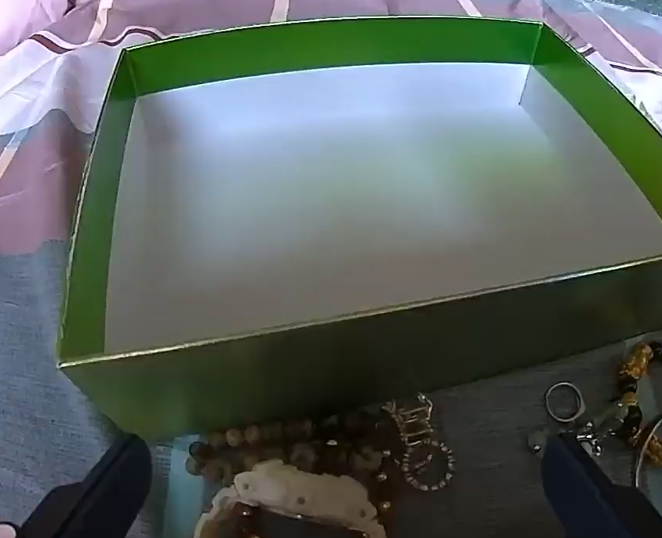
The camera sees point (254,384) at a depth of 15.2 cm.
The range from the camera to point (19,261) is 23.4 cm.
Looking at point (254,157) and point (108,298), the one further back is point (254,157).
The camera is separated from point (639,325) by 19.6 cm.
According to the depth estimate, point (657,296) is 17.5 cm from the camera.
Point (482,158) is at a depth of 28.5 cm.
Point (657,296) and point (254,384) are 17.0 cm apart.
